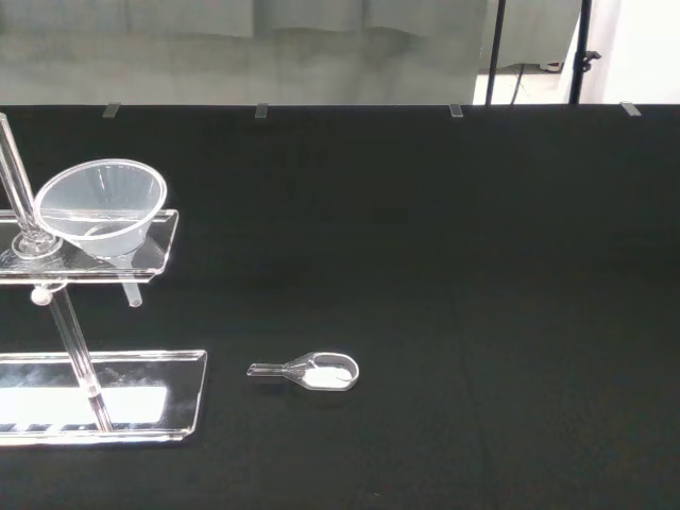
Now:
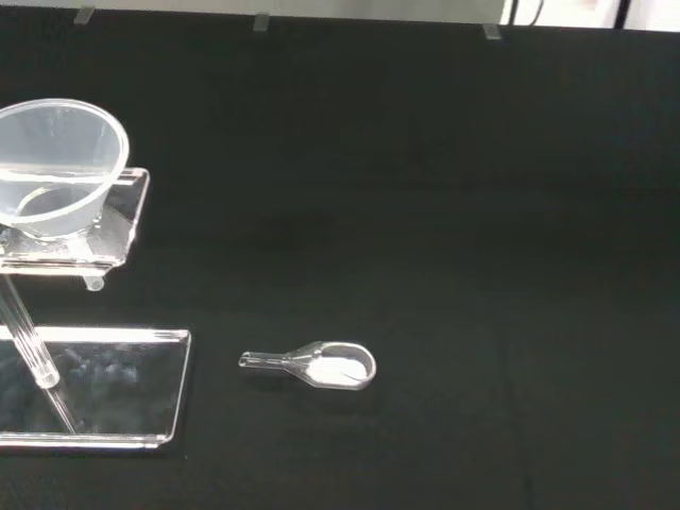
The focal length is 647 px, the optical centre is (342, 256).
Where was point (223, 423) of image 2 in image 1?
[235, 420]
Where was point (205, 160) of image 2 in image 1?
[216, 220]
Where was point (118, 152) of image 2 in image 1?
[158, 195]
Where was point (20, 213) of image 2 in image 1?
[85, 242]
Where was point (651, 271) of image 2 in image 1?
[589, 294]
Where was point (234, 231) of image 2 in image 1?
[241, 273]
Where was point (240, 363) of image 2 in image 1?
[248, 373]
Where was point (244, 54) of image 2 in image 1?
[247, 136]
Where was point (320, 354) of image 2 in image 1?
[313, 363]
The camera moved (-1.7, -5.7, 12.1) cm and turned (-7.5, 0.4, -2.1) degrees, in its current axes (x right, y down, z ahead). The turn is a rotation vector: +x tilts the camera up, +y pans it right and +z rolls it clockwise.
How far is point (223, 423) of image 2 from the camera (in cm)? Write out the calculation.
In image 1: (235, 420)
Lens distortion: small
Without the rotation = (235, 420) rotated by (7.5, -0.4, 2.1) degrees = (229, 328)
Parallax in y = 328 - 423 = -95 px
Pixels from centre = 328 - 256 = 72 px
Depth = (focal length * move down - pixels from centre * move ahead) / parallax = (647 * (-5.7) - 72 * 12.1) / (-95) = (-3687.9 - 871.2) / (-95) = -4559.1 / (-95) = 48.0 cm
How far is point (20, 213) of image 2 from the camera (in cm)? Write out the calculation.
In image 1: (85, 242)
Lens distortion: small
Without the rotation = (85, 242) rotated by (7.5, -0.4, 2.1) degrees = (79, 147)
Parallax in y = 147 - 213 = -66 px
Pixels from centre = 147 - 256 = -109 px
Depth = (focal length * move down - pixels from centre * move ahead) / parallax = (647 * (-5.7) - (-109) * 12.1) / (-66) = (-3687.9 - (-1318.9)) / (-66) = -2369 / (-66) = 35.9 cm
